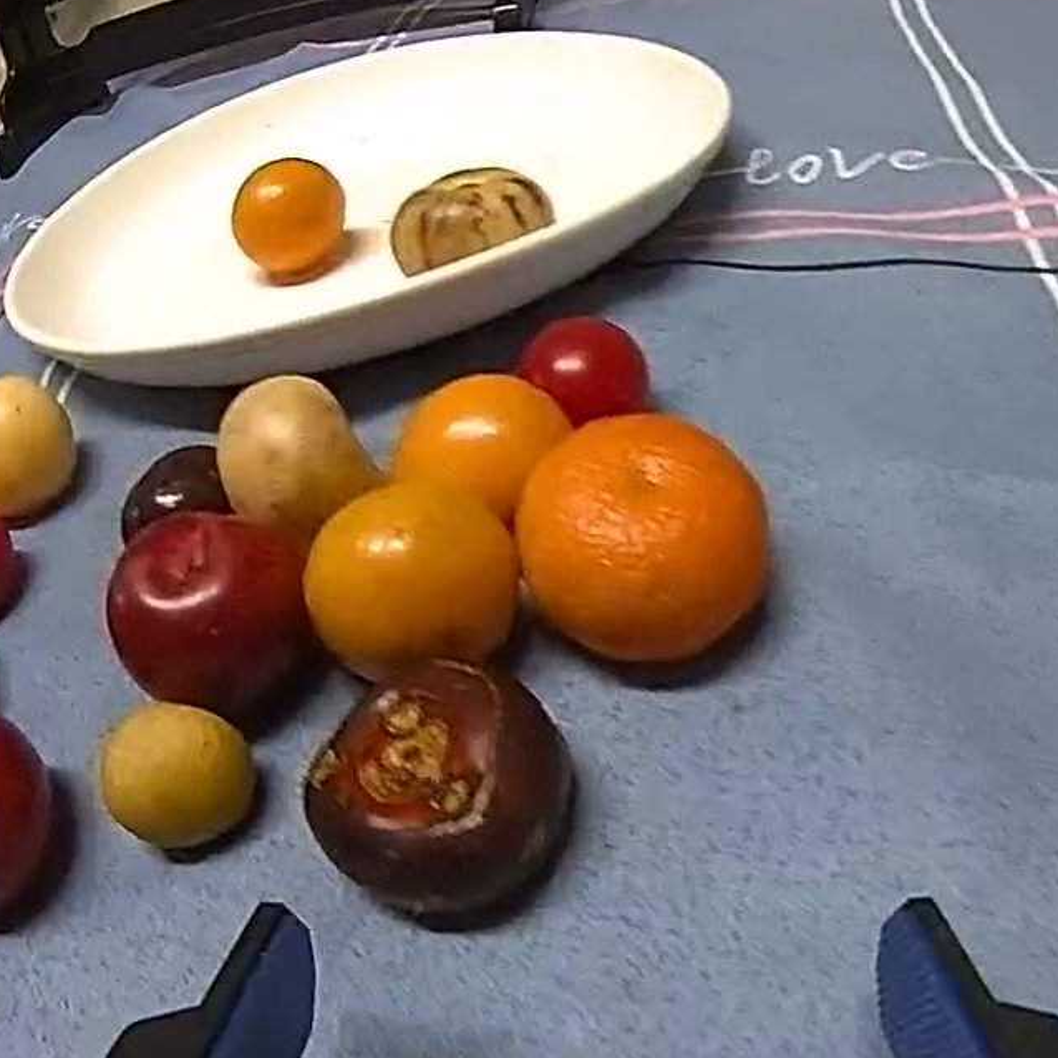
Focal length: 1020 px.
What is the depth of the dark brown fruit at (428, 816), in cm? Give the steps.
True size ≈ 3.9 cm
Edge pixels: (368, 890), (530, 692)
Size in pixels = √((530 − 368)² + (890 − 692)²) = 256 px
Distance from the camera = focal length × true size / size in pixels = 1020 × 3.9 / 256 = 15.5 cm
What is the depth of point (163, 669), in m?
0.166
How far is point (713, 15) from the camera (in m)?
0.455
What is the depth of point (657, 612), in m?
0.166
